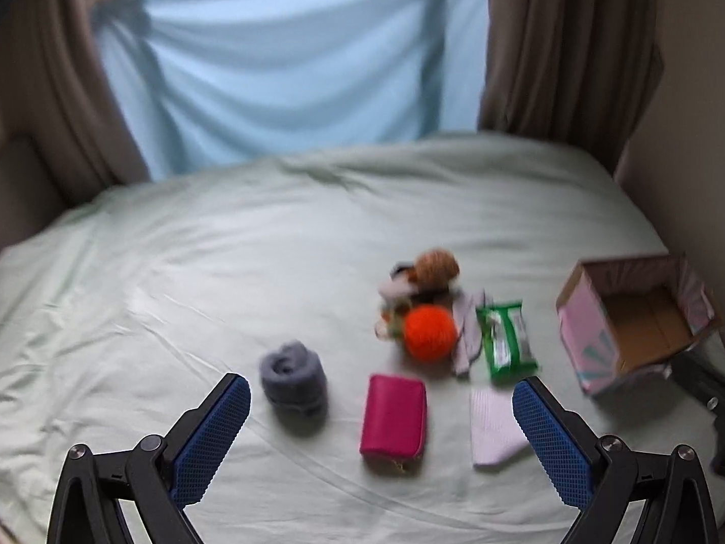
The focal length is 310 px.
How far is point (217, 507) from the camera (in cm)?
27.2
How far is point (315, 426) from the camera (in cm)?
35.1
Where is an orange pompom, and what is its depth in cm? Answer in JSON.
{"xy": [429, 329], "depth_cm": 38.4}
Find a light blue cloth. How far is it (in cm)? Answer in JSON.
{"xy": [224, 70], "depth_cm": 69.2}
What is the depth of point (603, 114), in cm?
71.7
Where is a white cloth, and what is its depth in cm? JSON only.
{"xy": [497, 437], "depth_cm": 33.7}
